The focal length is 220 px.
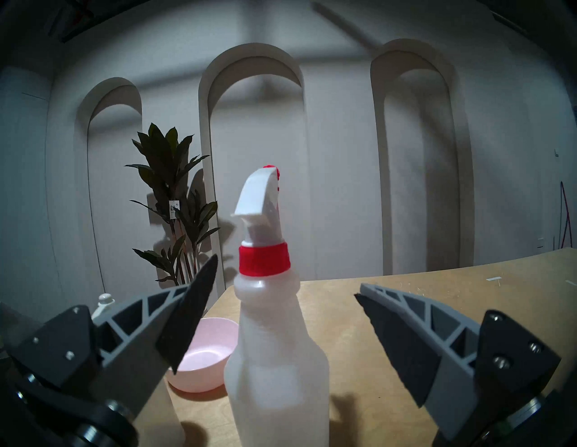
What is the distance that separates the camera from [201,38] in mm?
1499

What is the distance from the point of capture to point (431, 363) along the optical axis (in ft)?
0.200

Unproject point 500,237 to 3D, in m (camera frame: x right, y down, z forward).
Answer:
(1.813, 0.118, 1.552)

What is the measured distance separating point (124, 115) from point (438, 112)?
2.779 metres

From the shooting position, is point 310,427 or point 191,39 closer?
point 310,427

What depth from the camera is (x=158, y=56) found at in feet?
4.990

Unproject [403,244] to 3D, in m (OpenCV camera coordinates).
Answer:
(0.993, 0.179, 1.785)

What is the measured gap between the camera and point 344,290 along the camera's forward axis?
1.676 ft

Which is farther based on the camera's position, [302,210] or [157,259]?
[302,210]

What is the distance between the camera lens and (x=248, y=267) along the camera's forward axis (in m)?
0.124

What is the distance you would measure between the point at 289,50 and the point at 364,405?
1968 millimetres

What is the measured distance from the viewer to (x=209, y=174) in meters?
1.704

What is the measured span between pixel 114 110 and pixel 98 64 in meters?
0.484

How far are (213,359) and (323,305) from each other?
0.238 meters

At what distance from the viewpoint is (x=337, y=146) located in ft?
5.089

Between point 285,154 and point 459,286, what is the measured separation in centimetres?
153.1

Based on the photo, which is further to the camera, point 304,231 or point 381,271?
point 304,231

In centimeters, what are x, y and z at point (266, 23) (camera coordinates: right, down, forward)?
(-14.5, -155.2, 147.4)

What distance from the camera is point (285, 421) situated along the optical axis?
110 mm

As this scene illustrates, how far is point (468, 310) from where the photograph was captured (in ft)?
1.153

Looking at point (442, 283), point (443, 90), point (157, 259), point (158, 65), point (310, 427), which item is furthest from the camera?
point (443, 90)

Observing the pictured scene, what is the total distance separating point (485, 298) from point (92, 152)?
9.177 ft

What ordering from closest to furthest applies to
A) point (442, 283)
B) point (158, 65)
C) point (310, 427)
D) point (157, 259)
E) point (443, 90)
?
point (310, 427), point (442, 283), point (157, 259), point (158, 65), point (443, 90)
